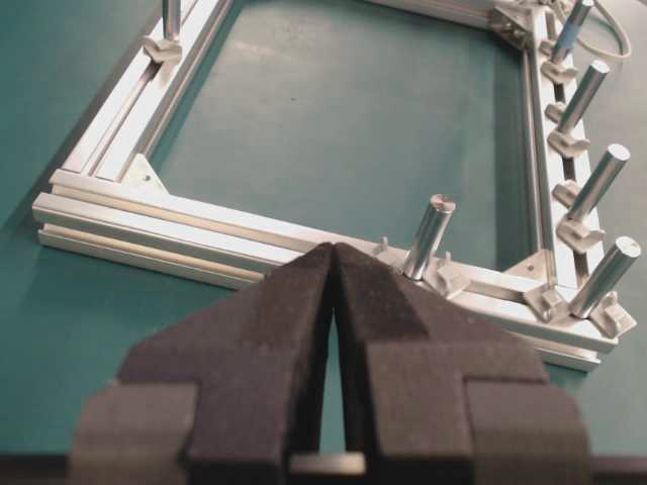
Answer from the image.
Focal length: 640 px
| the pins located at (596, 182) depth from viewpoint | 36 centimeters |
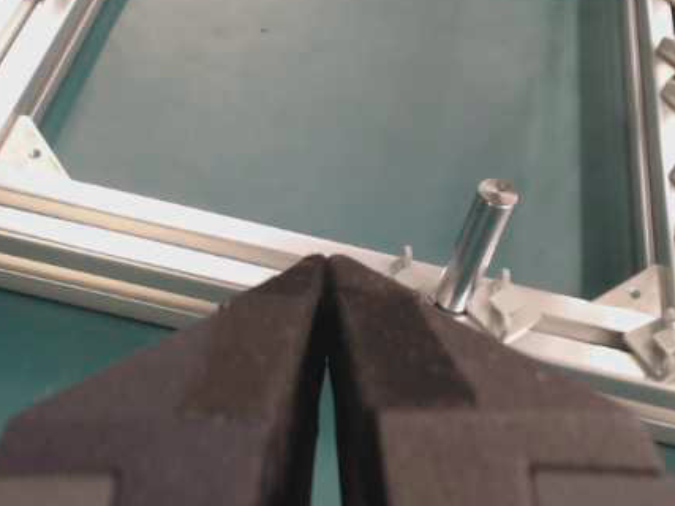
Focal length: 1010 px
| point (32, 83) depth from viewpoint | 38 centimeters |
